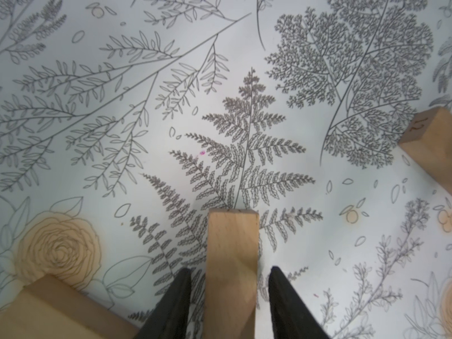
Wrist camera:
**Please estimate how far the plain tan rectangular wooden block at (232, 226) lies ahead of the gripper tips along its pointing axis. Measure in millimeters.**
6

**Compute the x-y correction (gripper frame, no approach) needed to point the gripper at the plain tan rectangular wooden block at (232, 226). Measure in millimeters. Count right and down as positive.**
[3, -25]

